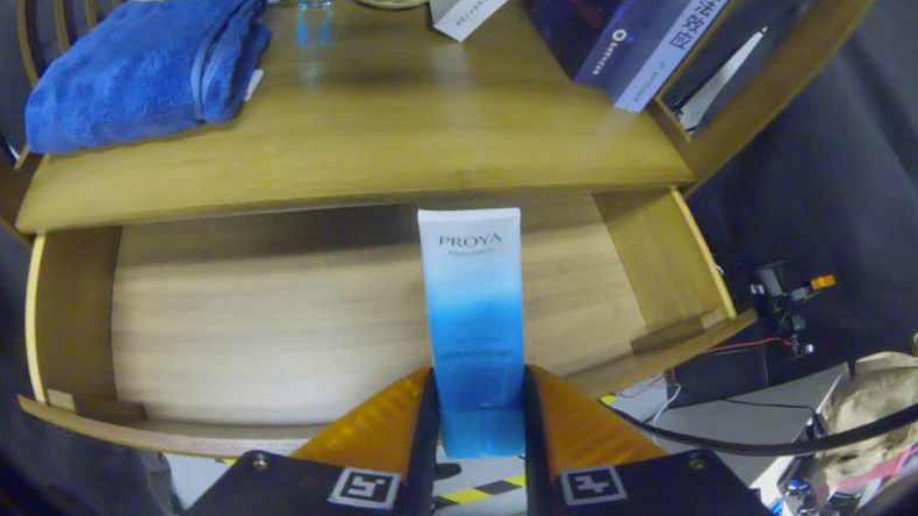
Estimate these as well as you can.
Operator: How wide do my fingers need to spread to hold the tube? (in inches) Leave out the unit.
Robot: 1.3
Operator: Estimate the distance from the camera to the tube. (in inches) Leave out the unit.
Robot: 5.3
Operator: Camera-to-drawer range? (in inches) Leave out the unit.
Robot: 9.2
